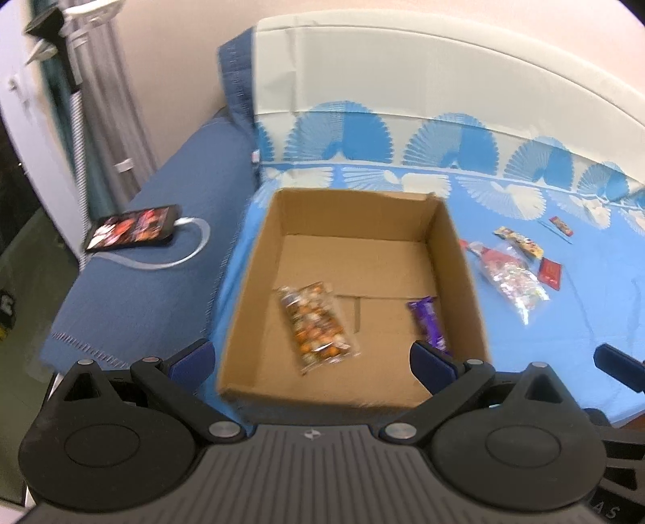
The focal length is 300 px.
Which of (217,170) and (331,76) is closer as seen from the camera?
(217,170)

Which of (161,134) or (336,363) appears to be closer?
(336,363)

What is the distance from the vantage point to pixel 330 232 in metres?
0.534

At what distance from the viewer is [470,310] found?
0.329m

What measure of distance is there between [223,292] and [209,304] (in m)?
0.059

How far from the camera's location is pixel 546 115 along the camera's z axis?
541 mm

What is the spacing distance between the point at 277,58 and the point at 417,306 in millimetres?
600

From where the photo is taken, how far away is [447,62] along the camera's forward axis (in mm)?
524

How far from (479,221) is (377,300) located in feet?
1.117

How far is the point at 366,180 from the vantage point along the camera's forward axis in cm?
69.6

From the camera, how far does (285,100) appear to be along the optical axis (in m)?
0.615

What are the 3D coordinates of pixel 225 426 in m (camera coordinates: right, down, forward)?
(-0.021, 0.036, 0.060)

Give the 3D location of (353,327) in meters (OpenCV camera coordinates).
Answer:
(0.055, 0.083, 0.419)

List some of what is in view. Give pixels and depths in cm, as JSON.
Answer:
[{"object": "phone", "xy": [131, 234], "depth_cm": 36.0}, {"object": "purple candy bar", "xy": [427, 323], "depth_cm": 38.7}, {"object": "open cardboard box", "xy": [460, 258], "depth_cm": 37.8}, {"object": "red square packet", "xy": [550, 273], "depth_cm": 47.5}]

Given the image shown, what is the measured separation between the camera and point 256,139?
664mm

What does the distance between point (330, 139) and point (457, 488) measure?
728 mm

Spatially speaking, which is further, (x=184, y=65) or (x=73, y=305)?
(x=184, y=65)

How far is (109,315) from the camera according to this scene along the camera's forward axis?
29.1 cm
